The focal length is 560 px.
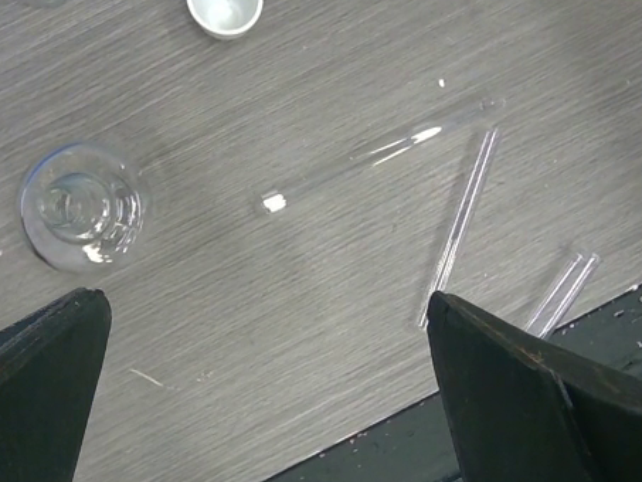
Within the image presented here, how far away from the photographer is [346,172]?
37.5cm

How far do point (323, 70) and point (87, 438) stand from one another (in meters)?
0.292

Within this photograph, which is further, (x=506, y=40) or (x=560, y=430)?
(x=506, y=40)

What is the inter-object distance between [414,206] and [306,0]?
0.508ft

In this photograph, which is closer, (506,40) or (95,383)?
(95,383)

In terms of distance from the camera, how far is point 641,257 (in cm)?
41.0

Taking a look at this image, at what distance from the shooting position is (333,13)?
14.49 inches

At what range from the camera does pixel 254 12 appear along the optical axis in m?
0.327

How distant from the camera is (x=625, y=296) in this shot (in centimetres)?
41.0

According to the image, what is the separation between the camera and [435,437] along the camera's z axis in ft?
1.297

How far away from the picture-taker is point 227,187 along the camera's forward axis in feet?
1.196

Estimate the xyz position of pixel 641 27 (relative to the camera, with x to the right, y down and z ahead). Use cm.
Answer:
(22.3, -14.9, 40.0)

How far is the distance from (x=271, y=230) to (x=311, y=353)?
8.8 cm

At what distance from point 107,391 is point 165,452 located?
0.057m

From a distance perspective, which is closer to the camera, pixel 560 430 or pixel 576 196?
pixel 560 430

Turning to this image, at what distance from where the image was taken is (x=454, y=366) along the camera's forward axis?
13.1 centimetres

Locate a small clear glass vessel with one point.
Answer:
(82, 203)

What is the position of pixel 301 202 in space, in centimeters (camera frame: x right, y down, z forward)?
(-1.4, -2.6, 37.2)
